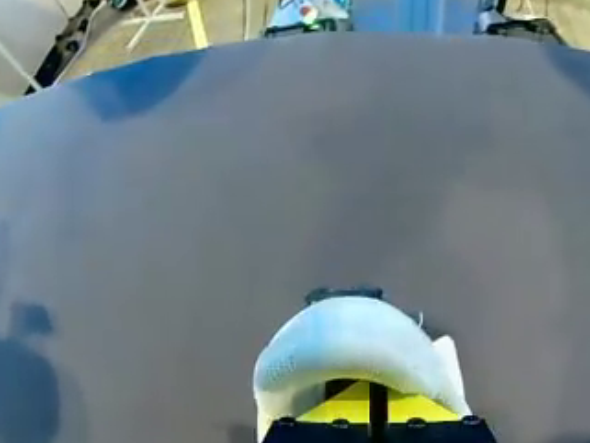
depth reading for pixel (506, 61): 9.6 inches
depth reading for pixel (355, 39): 11.1 inches
depth reading for pixel (471, 261): 7.7 inches
